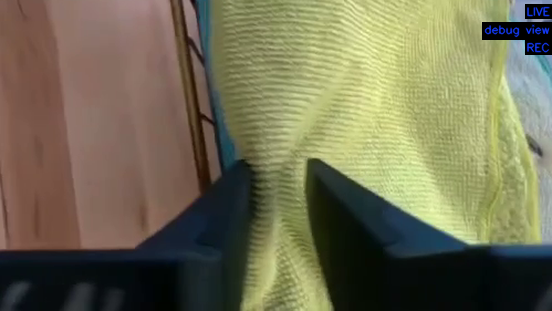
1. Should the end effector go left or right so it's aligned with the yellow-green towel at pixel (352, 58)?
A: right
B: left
A
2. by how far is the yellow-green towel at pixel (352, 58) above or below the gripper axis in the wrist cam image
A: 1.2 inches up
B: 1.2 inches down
A
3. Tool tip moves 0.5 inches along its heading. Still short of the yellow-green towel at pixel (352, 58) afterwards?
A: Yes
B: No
A
